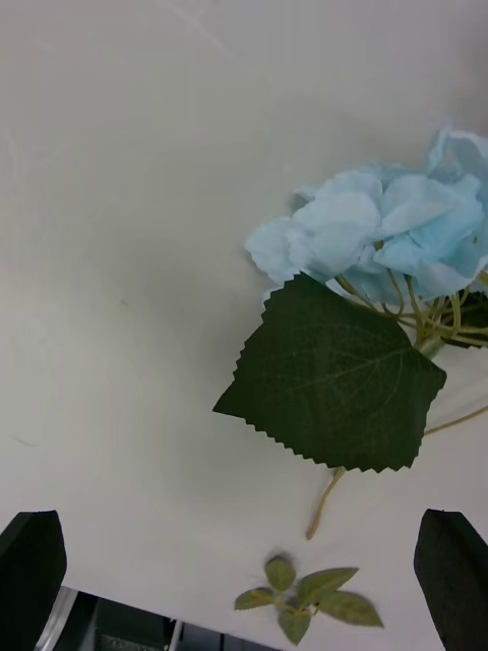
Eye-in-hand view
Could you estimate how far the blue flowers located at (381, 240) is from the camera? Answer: That's 15.5 centimetres.
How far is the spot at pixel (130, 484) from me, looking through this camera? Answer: Around 30.6 centimetres.
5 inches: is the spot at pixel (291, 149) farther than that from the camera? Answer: yes
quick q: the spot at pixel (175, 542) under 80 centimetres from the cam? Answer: yes
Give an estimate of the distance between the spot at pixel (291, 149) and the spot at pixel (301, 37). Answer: About 4.8 centimetres, straight-line.
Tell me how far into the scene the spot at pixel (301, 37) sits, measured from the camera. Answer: 18.1 centimetres or so.
